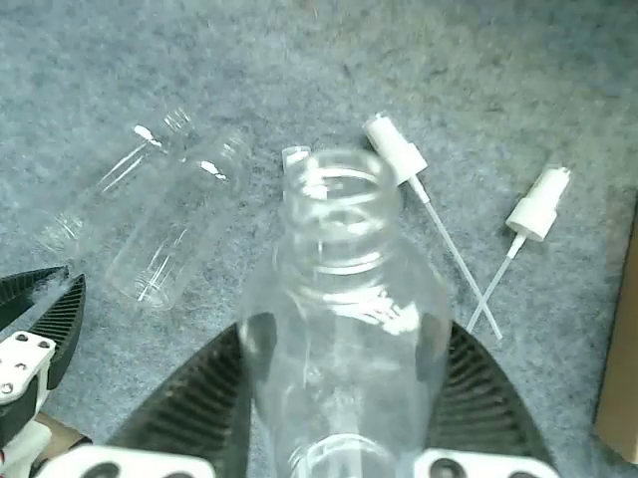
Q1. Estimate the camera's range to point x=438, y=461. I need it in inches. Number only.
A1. 2.9

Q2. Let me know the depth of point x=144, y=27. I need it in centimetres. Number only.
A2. 27.6

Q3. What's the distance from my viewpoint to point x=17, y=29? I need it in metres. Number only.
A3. 0.279

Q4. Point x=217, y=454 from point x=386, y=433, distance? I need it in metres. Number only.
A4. 0.043

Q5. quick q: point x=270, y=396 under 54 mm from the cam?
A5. No.

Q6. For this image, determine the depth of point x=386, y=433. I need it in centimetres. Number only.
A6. 10.7

